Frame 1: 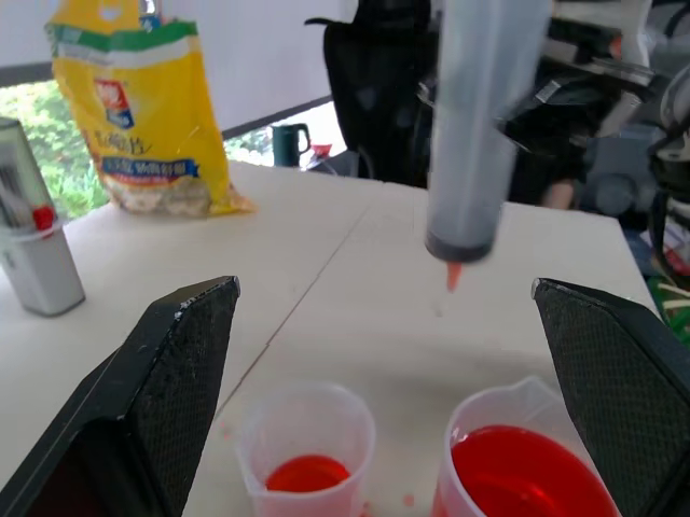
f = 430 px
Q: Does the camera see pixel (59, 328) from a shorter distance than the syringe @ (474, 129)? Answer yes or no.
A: No
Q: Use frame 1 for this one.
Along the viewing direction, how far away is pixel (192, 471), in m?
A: 0.073 m
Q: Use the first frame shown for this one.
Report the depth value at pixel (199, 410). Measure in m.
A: 0.078 m
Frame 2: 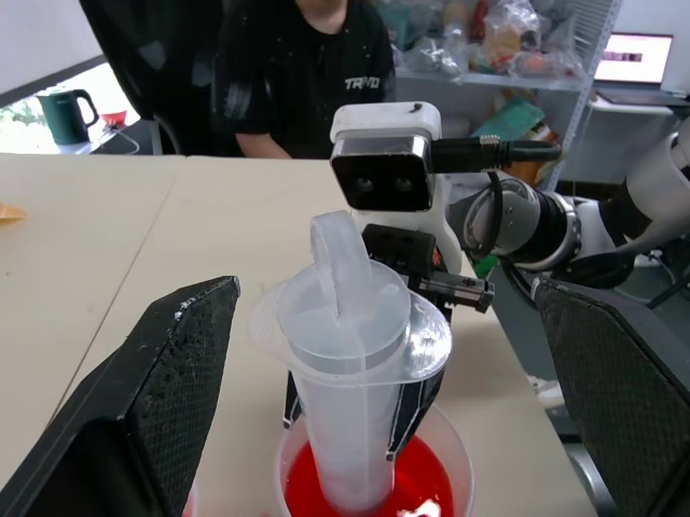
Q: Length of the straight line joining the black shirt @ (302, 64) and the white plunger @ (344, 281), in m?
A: 0.938 m
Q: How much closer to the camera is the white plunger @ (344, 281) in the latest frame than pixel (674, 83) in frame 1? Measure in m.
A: 0.126 m
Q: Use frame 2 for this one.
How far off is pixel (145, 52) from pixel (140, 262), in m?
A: 0.768 m
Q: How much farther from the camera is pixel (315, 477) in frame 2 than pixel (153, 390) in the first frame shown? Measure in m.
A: 0.157 m
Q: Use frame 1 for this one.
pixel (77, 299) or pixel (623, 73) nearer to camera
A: Pixel (623, 73)
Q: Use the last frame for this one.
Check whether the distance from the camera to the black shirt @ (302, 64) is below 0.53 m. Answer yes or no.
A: No
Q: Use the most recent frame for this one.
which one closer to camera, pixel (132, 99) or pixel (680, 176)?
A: Pixel (680, 176)
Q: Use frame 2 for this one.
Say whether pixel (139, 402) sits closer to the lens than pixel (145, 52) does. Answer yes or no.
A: Yes
